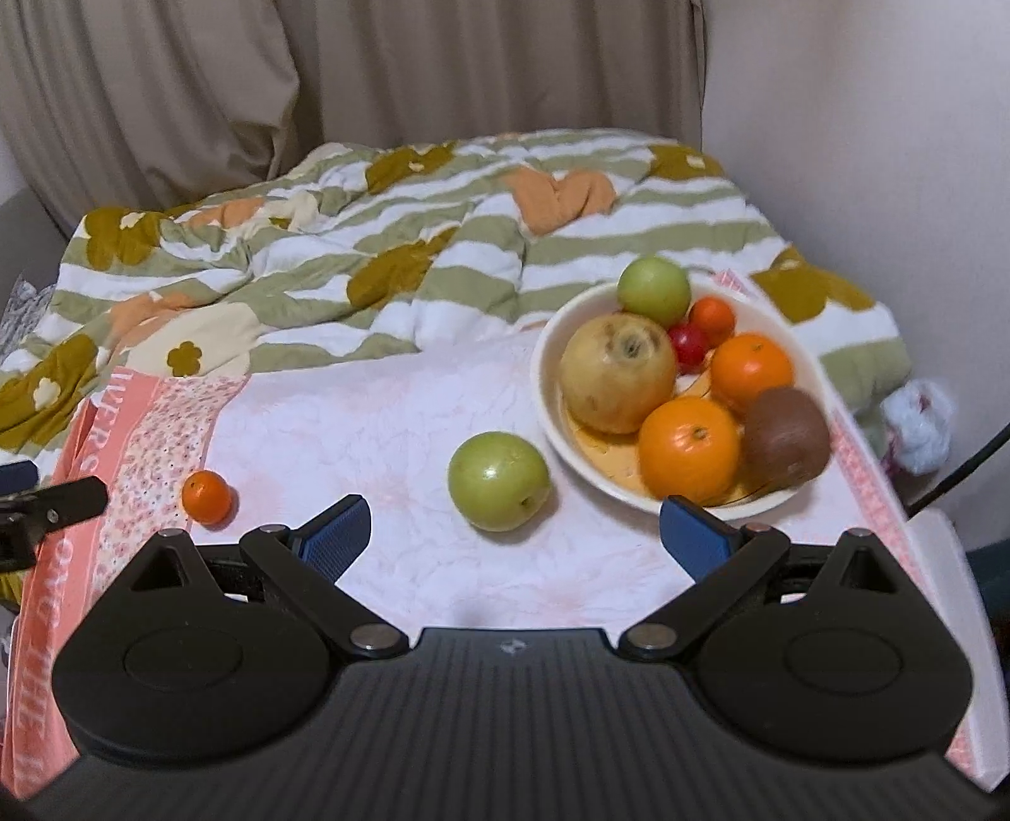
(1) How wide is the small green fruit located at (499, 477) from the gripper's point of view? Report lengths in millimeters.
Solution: 53 millimetres
